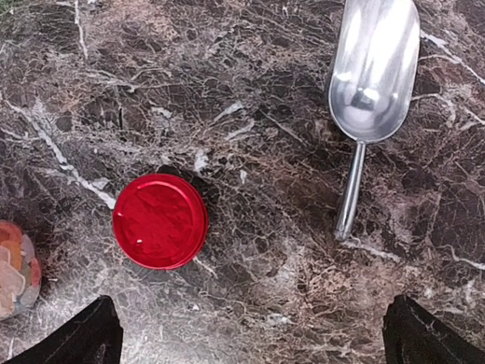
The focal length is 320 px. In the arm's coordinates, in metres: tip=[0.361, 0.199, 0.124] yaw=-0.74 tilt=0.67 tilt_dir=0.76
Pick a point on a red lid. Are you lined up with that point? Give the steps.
Red lid: pixel (159, 214)
Where the gripper would land, going straight down: (243, 271)
Error right in the image ≈ -0.054 m
Error up in the image ≈ 0.037 m
Image right, in the arm's axes = (cos(yaw), sin(yaw)) = (cos(-0.74), sin(-0.74)) = (0.738, -0.674)
Image up, in the arm's axes = (-sin(yaw), cos(yaw)) = (0.674, 0.738)
Move = error right × image right + error up × image up = -0.054 × (0.738, -0.674) + 0.037 × (0.674, 0.738) = (-0.015, 0.064) m
New position = tip + move = (0.361, 0.199) + (-0.015, 0.064) = (0.346, 0.263) m
Distance to move = √((-0.015)² + 0.064²) = 0.066 m
Lined up (within 0.02 m)? 0.066 ≥ 0.02, so no
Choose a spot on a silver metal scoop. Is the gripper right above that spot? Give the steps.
Silver metal scoop: pixel (373, 77)
Where the gripper would land, going straight down: (243, 271)
Error right in the image ≈ 0.081 m
Error up in the image ≈ 0.119 m
Image right, in the arm's axes = (cos(yaw), sin(yaw)) = (cos(-0.74), sin(-0.74)) = (0.738, -0.674)
Image up, in the arm's axes = (-sin(yaw), cos(yaw)) = (0.674, 0.738)
Move = error right × image right + error up × image up = 0.081 × (0.738, -0.674) + 0.119 × (0.674, 0.738) = (0.140, 0.033) m
New position = tip + move = (0.361, 0.199) + (0.140, 0.033) = (0.501, 0.232) m
Distance to move = √(0.140² + 0.033²) = 0.144 m
Lined up (within 0.02 m)? 0.144 ≥ 0.02, so no
